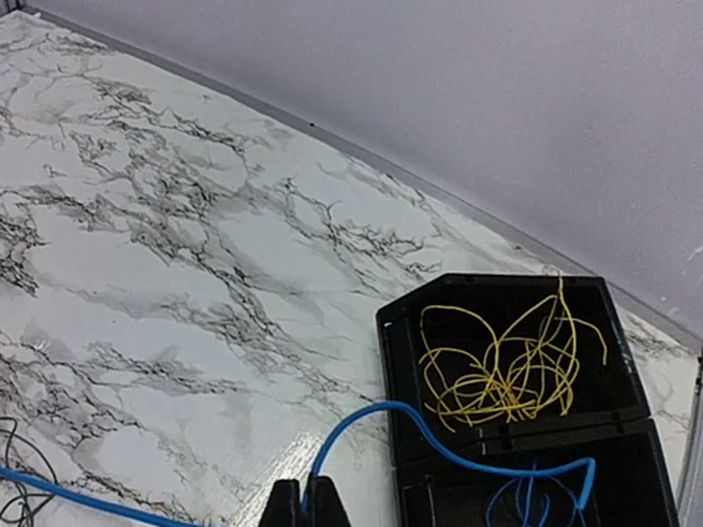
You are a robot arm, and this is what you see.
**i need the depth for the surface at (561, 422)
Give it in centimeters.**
The surface at (561, 422) sits 29.2 cm from the camera.

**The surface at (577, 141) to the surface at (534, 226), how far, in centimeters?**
From the surface at (577, 141) to the surface at (534, 226) it is 11.2 cm.

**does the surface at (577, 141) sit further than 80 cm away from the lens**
No

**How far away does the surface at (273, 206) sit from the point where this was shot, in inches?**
The camera is separated from the surface at (273, 206) by 18.4 in.

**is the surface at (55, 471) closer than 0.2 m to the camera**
No

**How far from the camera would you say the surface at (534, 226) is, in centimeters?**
The surface at (534, 226) sits 50.9 cm from the camera.

